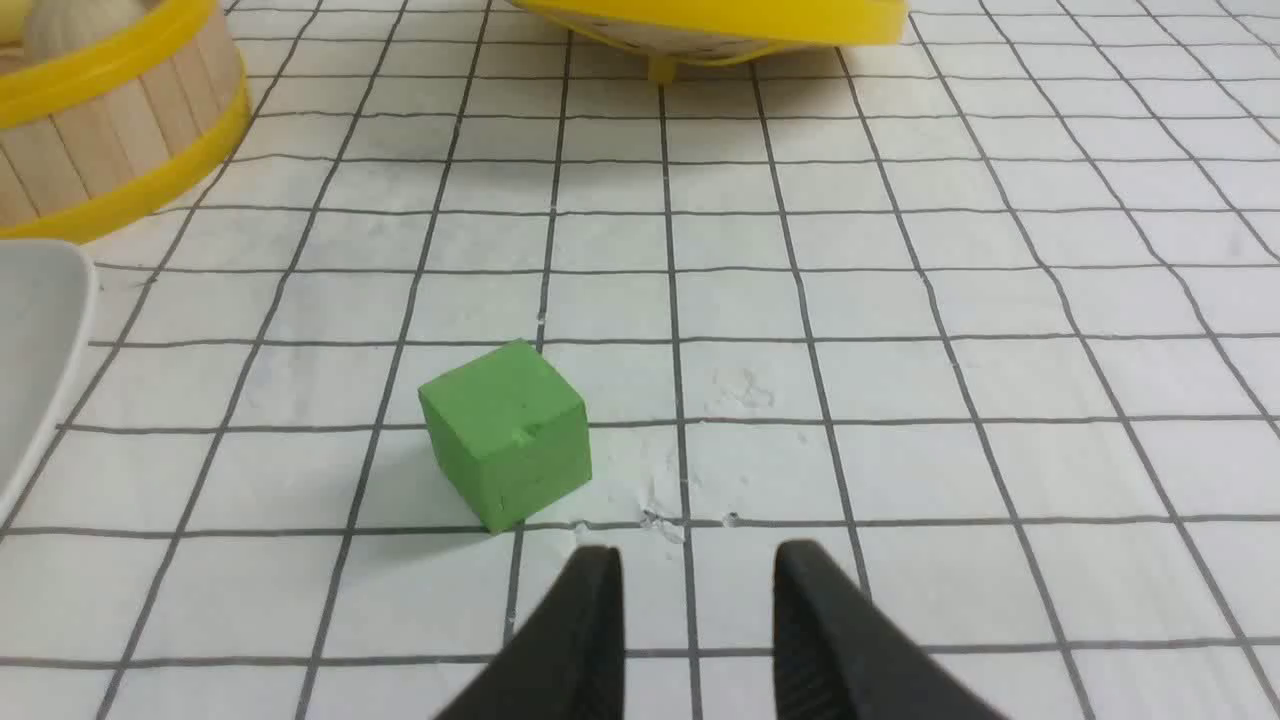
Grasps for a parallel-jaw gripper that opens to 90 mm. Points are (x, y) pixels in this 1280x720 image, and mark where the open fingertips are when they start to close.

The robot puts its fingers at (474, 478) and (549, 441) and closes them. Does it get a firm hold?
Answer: No

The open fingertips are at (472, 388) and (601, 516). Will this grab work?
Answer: Yes

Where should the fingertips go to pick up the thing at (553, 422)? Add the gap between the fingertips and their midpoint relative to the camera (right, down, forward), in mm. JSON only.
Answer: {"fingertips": [[425, 506], [591, 416]], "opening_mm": 58, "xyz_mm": [-44, 25, 272]}

